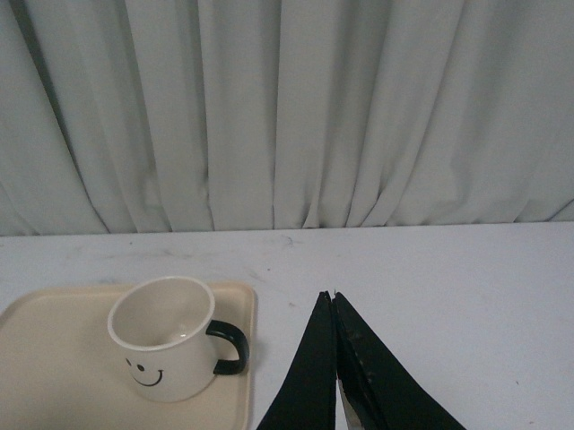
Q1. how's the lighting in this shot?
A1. it's soft and fairly even, without any harsh shadows.

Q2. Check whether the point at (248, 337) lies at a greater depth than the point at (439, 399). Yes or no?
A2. yes

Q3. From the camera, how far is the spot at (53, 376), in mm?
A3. The spot at (53, 376) appears at a camera distance of 364 mm.

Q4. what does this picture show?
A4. a white mug with a black handle and a smiley face sits on a beige tray on a white table, with pale curtains behind and dark gripper fingers in front.

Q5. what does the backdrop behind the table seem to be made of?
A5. pale curtain fabric

